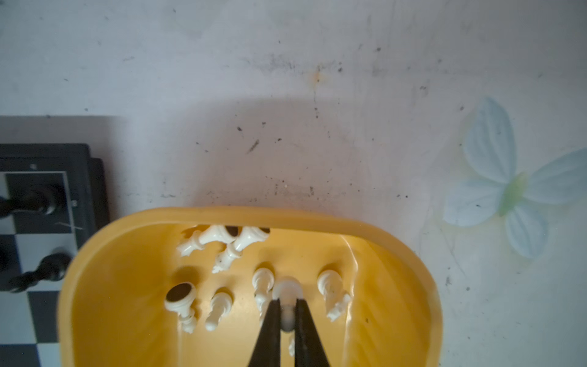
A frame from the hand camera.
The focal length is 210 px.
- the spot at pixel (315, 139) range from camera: 14 cm
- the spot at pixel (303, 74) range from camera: 13 cm
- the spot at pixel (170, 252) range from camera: 14 cm
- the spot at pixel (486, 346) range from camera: 16 cm
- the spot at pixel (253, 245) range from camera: 15 cm
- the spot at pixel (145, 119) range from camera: 14 cm
